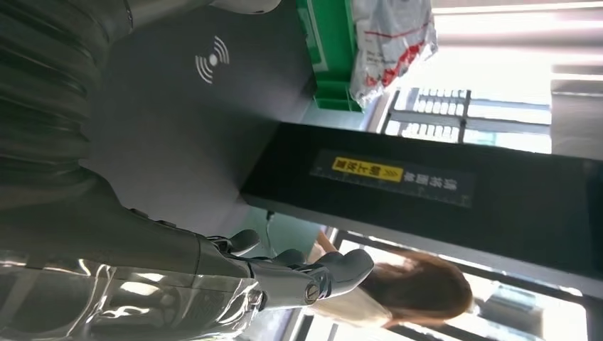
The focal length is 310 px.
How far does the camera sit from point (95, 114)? Around 25 centimetres.
